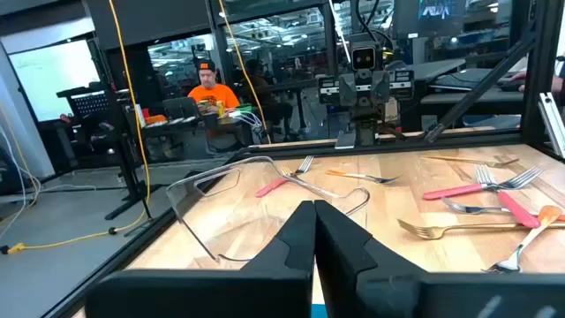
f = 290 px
Is the gold fork near x=426, y=232 found on the right side of the jaws from the camera's view?
Answer:
Yes
I want to point straight at the gold fork near x=426, y=232. In my camera view, up or down?
Answer:
Down
What forward advance puts the fingertips level with the gold fork near x=426, y=232?
Answer:
23.6 cm
